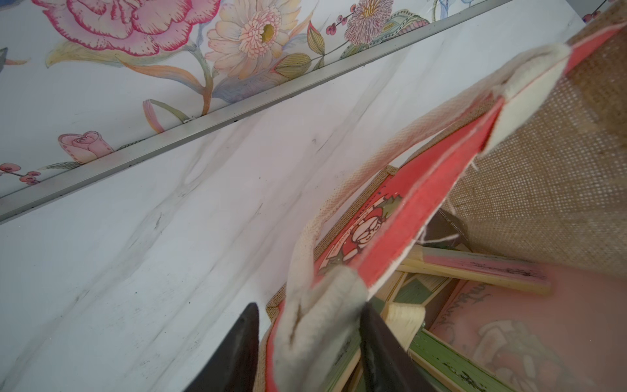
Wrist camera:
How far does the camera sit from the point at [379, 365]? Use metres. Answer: 0.070 m
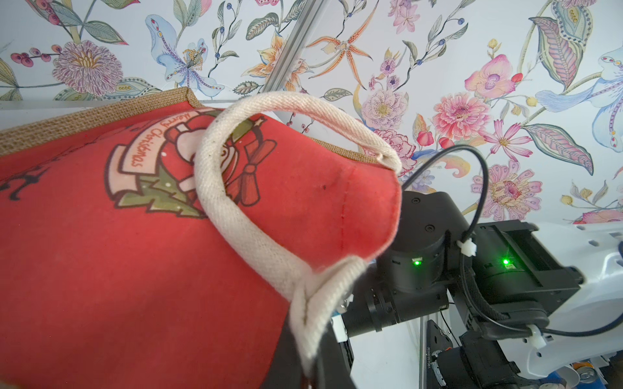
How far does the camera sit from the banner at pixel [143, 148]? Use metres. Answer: 0.130 m
